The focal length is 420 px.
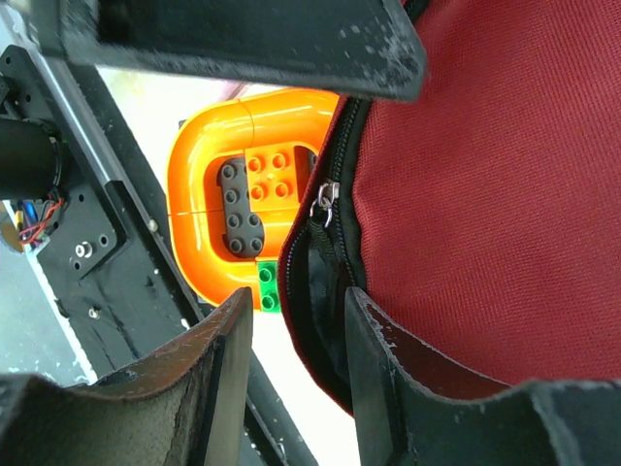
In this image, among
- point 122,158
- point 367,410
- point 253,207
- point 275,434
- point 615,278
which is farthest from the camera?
point 122,158

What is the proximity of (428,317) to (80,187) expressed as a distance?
302 millimetres

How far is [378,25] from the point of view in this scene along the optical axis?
9.8 centimetres

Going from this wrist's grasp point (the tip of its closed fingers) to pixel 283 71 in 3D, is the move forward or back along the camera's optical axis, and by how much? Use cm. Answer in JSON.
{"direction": "back", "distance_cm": 5.5}

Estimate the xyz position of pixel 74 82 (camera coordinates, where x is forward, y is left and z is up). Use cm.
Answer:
(34.9, 19.8, 12.6)

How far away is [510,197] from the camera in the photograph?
0.14 meters

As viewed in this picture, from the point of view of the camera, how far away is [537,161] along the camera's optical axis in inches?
5.24

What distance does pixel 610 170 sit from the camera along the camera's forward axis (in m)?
0.13

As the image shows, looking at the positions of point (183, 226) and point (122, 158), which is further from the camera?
point (122, 158)

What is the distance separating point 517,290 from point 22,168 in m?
0.34

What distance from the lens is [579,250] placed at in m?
0.13

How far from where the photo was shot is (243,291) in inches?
5.30

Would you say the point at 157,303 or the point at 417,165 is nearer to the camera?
the point at 417,165

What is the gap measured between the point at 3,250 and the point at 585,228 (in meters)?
0.46

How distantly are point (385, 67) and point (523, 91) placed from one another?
58 millimetres

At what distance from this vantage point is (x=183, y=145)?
26.6 cm

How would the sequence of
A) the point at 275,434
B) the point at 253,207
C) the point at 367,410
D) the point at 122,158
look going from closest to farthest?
1. the point at 367,410
2. the point at 253,207
3. the point at 275,434
4. the point at 122,158

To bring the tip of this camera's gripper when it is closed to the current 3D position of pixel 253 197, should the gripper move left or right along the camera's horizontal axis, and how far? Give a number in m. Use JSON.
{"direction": "left", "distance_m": 0.029}

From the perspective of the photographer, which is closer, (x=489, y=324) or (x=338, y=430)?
(x=489, y=324)

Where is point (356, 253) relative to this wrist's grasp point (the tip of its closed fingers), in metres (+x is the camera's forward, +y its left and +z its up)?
(-0.003, -0.020, 0.014)

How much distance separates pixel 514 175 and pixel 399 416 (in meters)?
0.10

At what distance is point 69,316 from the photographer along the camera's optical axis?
359 millimetres

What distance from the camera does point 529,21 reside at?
0.13 meters

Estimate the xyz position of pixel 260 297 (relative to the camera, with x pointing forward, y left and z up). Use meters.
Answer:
(0.248, 0.030, -0.038)

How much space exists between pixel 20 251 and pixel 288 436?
296 millimetres

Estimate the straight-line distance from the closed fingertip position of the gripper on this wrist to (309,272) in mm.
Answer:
12

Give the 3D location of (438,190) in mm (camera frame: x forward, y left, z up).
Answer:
(141, -43, 14)
